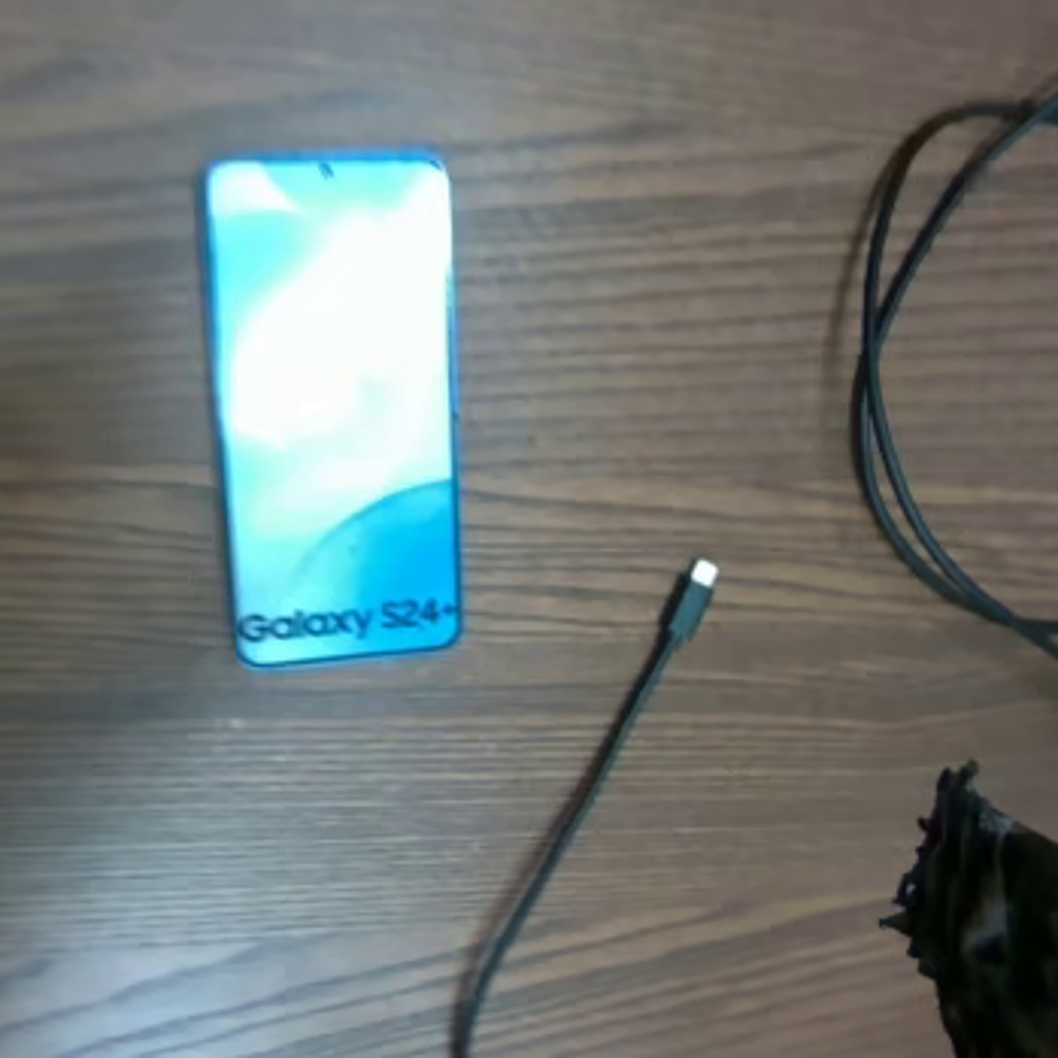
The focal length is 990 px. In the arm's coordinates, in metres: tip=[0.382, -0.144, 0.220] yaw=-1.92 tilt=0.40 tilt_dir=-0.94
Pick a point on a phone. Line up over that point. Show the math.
Phone: at (331, 295)
Spot straight below the gripper: (222, 531)
Offset right in the image ≈ 0.033 m
Offset up in the image ≈ 0.073 m
Image right, in the arm's axes = (cos(yaw), sin(yaw)) = (cos(-1.92), sin(-1.92)) = (-0.342, -0.940)
Image up, in the arm's axes = (-sin(yaw), cos(yaw)) = (0.940, -0.342)
Move = offset right × image right + offset up × image up = 0.033 × (-0.342, -0.940) + 0.073 × (0.940, -0.342) = (0.057, -0.056) m
Goal = tip + move = (0.382, -0.144) + (0.057, -0.056) = (0.439, -0.200) m
Distance to move = √(0.057² + (-0.056)²) = 0.080 m
Lined up to begin with (within 0.02 m)? 0.080 ≥ 0.02, so no
